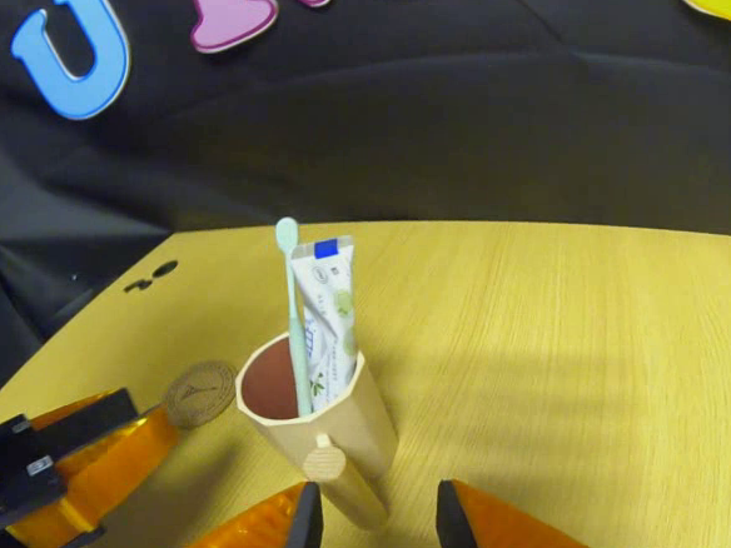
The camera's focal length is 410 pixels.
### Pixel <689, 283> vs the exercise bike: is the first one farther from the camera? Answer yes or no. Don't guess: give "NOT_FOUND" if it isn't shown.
NOT_FOUND

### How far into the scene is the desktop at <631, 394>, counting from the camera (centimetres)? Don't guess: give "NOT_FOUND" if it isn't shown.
About 23 centimeters from the camera.

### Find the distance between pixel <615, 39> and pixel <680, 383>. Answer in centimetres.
Around 33 centimeters, point to point.

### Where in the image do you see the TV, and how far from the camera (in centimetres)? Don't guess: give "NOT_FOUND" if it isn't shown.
NOT_FOUND

